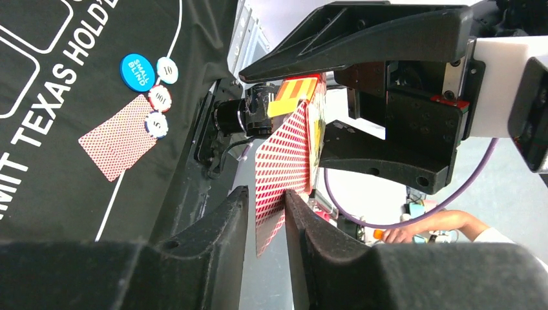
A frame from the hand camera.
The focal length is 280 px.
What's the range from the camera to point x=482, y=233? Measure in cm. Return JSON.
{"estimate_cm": 94.2}
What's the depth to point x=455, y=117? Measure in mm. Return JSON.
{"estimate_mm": 158}
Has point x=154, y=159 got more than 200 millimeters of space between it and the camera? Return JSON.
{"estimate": true}
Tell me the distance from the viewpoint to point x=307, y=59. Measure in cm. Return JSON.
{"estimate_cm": 16.3}
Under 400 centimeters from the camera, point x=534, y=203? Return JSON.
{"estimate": true}
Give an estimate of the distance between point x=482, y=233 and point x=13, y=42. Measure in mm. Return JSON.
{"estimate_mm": 1243}
